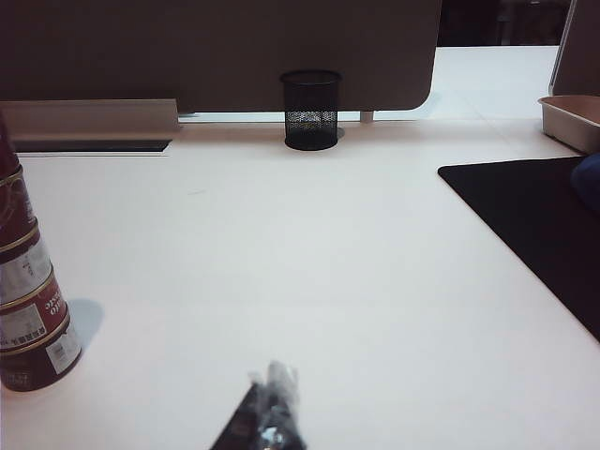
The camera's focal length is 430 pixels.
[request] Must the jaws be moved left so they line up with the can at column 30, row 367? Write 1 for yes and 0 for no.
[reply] 1
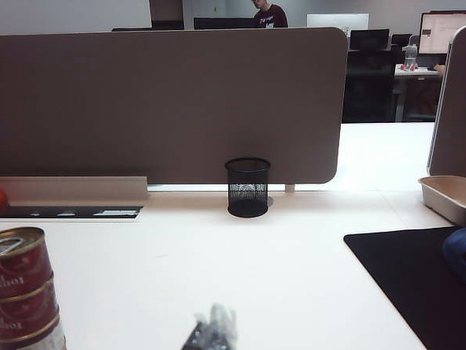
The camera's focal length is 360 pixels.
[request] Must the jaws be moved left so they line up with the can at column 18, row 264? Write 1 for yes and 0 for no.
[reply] 1
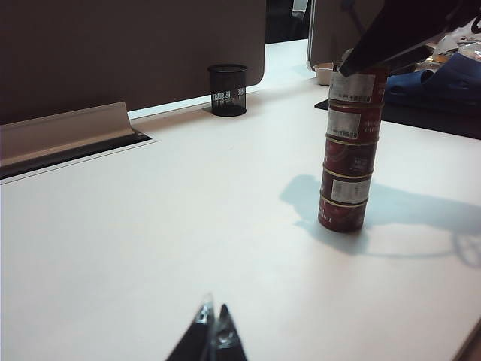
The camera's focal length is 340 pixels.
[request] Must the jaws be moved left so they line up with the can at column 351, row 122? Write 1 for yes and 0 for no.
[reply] 0
